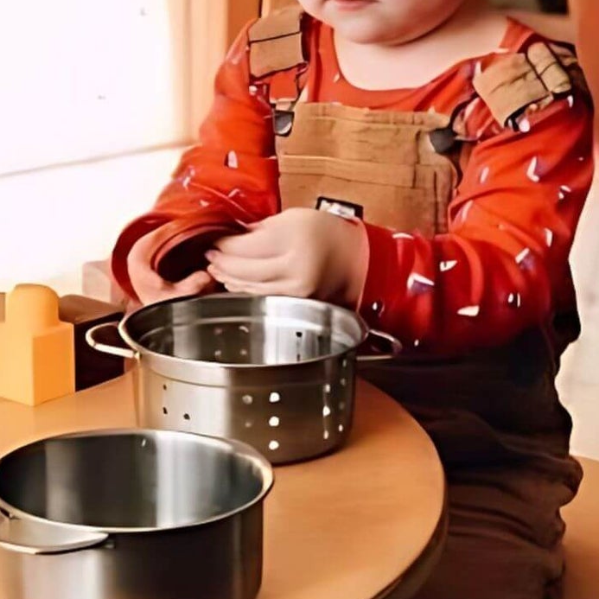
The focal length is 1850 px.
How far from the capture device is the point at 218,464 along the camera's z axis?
76 centimetres

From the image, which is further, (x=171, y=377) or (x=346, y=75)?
(x=346, y=75)

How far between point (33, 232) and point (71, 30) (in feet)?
1.15

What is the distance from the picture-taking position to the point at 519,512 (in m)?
1.11

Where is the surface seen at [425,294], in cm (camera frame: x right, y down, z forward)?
(7, 0, 104)

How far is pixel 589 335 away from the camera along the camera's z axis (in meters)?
2.26

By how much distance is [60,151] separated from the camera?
2624 millimetres

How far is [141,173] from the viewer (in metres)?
2.65

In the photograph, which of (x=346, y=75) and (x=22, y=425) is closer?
(x=22, y=425)

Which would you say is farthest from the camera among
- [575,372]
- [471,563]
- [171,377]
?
[575,372]

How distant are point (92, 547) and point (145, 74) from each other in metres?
2.07

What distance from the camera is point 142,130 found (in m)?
2.70

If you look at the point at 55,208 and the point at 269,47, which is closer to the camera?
the point at 269,47

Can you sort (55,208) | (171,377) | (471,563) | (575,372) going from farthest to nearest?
(55,208)
(575,372)
(471,563)
(171,377)

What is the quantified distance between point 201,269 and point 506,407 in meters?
0.21

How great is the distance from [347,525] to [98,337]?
0.25m

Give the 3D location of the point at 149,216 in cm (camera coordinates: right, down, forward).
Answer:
(-9, -5, 113)

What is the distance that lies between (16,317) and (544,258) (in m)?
0.32

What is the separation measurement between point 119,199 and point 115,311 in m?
1.56

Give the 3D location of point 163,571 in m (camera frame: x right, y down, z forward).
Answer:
(-0.05, 0.10, 0.66)

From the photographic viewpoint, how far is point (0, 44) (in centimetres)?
253

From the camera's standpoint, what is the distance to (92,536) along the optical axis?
66 centimetres

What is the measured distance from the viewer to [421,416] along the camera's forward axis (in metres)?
1.12
